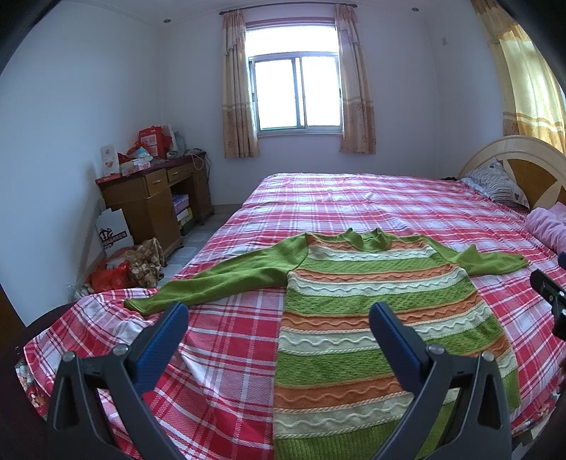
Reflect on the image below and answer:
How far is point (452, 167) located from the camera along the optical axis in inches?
66.98

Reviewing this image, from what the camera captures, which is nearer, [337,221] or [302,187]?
[337,221]

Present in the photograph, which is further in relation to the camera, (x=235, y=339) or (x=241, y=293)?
(x=241, y=293)

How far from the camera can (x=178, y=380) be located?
23.5 cm

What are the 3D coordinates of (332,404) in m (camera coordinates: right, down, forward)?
(0.070, 0.203, 0.208)

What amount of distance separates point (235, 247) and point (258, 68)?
2.35m

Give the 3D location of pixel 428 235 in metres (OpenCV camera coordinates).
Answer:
(0.480, -0.020, 0.561)

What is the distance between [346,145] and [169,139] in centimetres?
188.8

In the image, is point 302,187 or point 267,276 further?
point 302,187

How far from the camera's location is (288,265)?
0.45m

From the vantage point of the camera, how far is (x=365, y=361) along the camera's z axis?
9.90 inches

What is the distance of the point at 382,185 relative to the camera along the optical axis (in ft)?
3.72

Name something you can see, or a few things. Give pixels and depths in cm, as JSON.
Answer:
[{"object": "knitted sweater", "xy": [357, 311], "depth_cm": 33.0}, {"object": "red plaid sheet", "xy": [226, 354], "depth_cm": 28.2}, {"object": "cluttered wooden desk", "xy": [156, 198], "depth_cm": 146.5}, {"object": "floor", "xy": [184, 254], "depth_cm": 171.2}]

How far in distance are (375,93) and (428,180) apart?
1.18 m

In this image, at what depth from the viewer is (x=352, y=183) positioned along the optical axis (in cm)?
116.9

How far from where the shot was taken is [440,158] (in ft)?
6.15

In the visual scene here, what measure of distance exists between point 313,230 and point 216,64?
2.40 m

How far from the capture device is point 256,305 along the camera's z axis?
36.9 centimetres
